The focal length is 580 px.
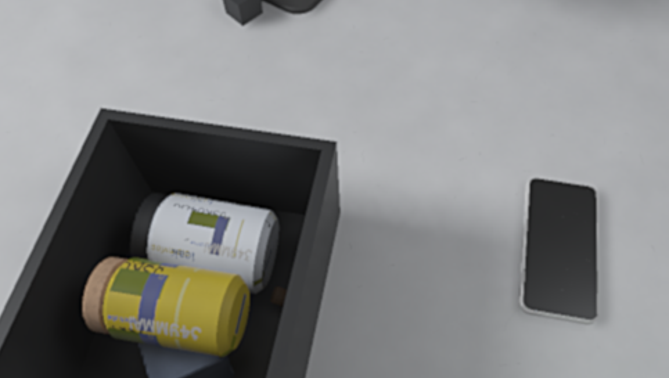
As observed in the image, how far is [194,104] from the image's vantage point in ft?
2.134

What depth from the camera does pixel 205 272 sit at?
0.433 m

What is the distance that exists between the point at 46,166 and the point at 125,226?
0.136 meters

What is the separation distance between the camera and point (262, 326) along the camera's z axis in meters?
0.516

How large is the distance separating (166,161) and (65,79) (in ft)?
0.750

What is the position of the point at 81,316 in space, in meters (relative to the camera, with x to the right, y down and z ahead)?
(-0.210, 0.106, 0.490)

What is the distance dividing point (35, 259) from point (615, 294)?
48.4cm

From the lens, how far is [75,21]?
0.721 metres

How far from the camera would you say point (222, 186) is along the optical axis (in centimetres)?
55.3

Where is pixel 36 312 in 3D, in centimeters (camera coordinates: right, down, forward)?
(-21.5, 9.0, 42.9)

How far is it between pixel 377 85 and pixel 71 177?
1.102 feet

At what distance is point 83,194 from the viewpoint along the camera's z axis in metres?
0.470

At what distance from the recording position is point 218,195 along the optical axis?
0.572 metres

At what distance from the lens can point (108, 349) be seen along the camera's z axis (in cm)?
51.0

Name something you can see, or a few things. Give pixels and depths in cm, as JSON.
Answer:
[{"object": "cube", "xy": [241, 2], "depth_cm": 68.4}, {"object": "jar", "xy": [207, 236], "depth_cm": 47.0}, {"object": "phone", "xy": [560, 251], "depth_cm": 53.7}]
